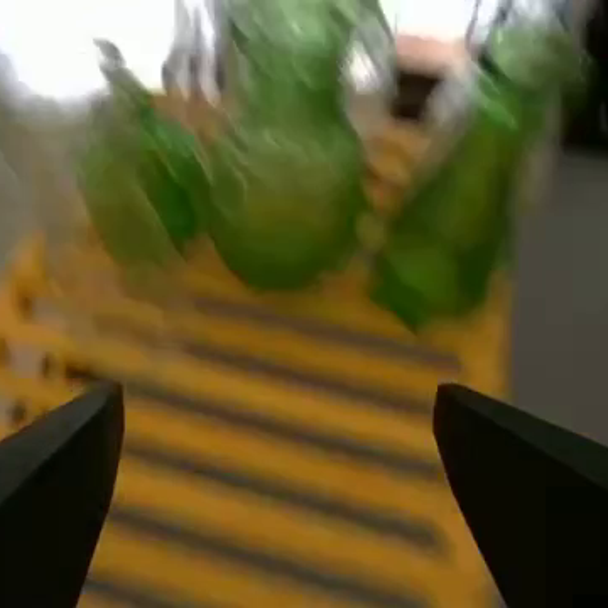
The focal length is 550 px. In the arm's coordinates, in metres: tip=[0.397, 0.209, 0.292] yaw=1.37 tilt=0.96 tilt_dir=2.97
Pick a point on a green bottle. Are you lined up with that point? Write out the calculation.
Green bottle: at (286, 203)
Where the gripper would land if lowered vertically: (267, 544)
Gap right in the picture: about 0.011 m
Gap up in the picture: about 0.117 m
Picture right, in the arm's axes = (cos(yaw), sin(yaw)) = (cos(1.37), sin(1.37)) = (0.199, 0.980)
Picture up, in the arm's axes = (-sin(yaw), cos(yaw)) = (-0.980, 0.199)
Move = gap right * picture right + gap up * picture up = 0.011 * (0.199, 0.980) + 0.117 * (-0.980, 0.199) = (-0.112, 0.034) m
Target = tip + move = (0.397, 0.209) + (-0.112, 0.034) = (0.285, 0.243) m
Distance to move = sqrt((-0.112)^2 + 0.034^2) = 0.117 m
Lined up (within 0.02 m)? 0.117 >= 0.02, so no
